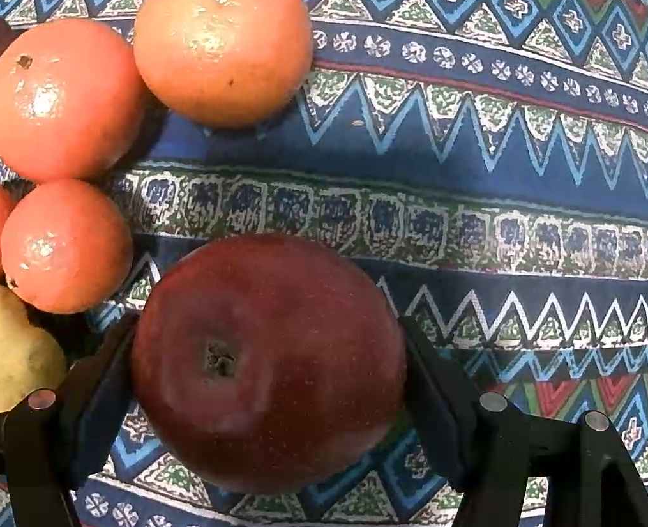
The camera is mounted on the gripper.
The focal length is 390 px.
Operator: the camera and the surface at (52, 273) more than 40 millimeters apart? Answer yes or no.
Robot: yes
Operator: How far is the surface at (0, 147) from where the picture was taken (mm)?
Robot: About 99 millimeters from the camera.
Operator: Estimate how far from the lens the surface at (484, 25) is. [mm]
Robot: I'd say 153 millimeters.
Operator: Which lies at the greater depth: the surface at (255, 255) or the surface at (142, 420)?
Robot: The surface at (142, 420) is farther.
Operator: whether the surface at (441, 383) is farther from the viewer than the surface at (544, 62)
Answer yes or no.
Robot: no
